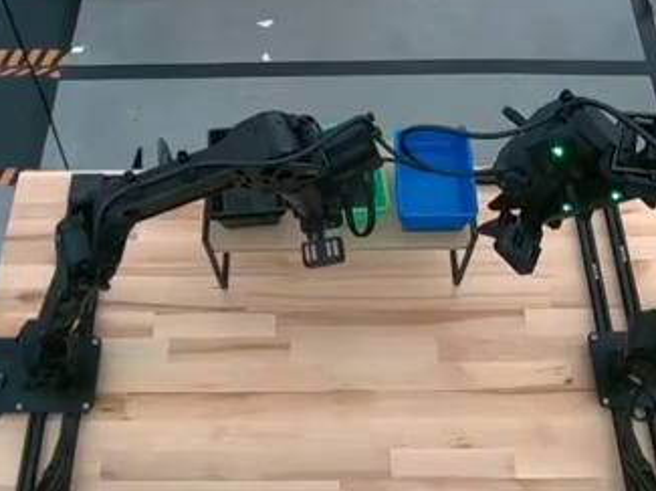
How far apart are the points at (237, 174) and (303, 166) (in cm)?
7.3
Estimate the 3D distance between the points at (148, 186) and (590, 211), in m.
0.478
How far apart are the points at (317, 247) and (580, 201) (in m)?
0.329
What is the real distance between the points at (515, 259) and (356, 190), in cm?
22.8
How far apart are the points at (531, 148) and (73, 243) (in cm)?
52.5
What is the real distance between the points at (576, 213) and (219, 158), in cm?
39.4
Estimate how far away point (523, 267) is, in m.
0.710
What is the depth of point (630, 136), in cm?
61.9
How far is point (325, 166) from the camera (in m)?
0.717
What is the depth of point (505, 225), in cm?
71.0
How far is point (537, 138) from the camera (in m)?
0.634
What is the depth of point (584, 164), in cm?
63.2
